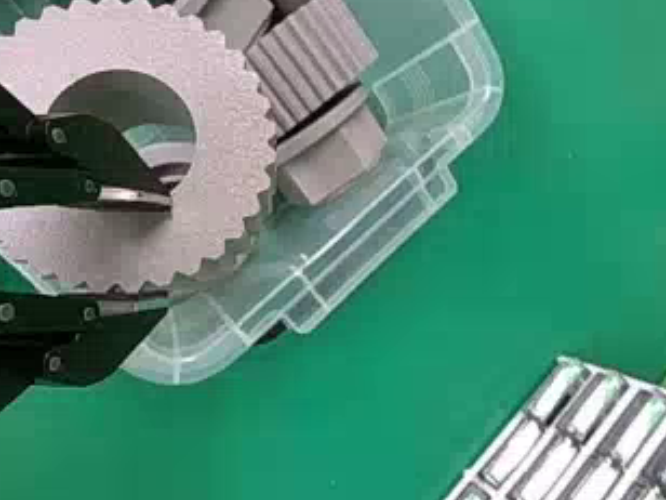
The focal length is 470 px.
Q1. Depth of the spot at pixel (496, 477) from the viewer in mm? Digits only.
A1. 434

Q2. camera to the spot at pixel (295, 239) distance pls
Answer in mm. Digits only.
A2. 313

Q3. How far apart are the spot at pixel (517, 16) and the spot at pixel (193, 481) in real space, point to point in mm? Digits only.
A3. 527

